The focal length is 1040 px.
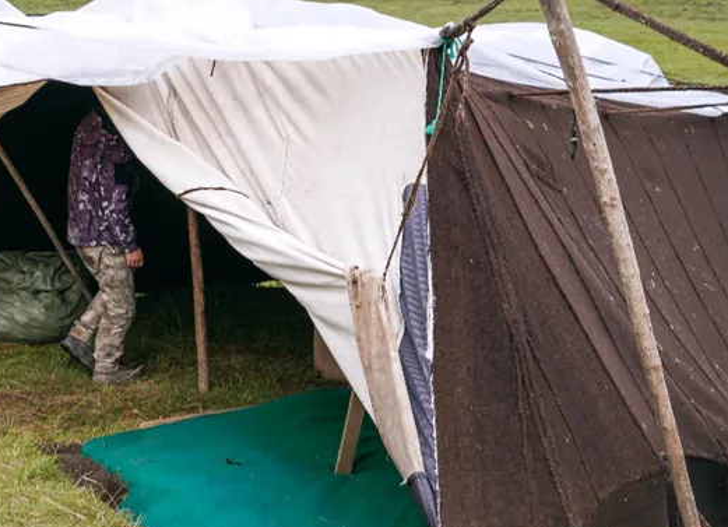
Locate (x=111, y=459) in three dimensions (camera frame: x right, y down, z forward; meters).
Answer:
(-1.26, 0.97, 5.17)

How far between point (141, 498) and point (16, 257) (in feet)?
9.93

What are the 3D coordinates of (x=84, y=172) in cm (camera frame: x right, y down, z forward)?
(-167, -54, 607)

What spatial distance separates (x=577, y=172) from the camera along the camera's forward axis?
5.05 meters

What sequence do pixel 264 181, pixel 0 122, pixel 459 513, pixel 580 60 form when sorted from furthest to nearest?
pixel 0 122 → pixel 264 181 → pixel 459 513 → pixel 580 60

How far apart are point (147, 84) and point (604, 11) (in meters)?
33.4

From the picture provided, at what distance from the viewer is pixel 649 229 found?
5.30 meters

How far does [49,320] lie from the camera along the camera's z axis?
6.94 meters

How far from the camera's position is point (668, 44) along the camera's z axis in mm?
26863

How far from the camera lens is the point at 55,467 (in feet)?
16.8

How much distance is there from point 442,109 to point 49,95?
3455 millimetres

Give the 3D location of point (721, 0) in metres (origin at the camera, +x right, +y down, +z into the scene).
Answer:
(13.64, -10.07, 39.96)

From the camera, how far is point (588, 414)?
4.10 meters

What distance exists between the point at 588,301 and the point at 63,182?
14.5ft

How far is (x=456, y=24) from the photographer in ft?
13.9

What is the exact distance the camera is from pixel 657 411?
3522 mm

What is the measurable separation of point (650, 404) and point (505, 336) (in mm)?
632

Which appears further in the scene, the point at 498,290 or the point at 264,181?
the point at 264,181

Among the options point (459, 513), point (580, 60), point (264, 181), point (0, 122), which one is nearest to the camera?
point (580, 60)

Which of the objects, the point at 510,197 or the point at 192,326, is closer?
the point at 510,197

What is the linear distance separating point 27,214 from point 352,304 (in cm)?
394

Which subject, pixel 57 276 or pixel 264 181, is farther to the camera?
pixel 57 276

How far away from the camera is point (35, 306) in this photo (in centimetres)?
693
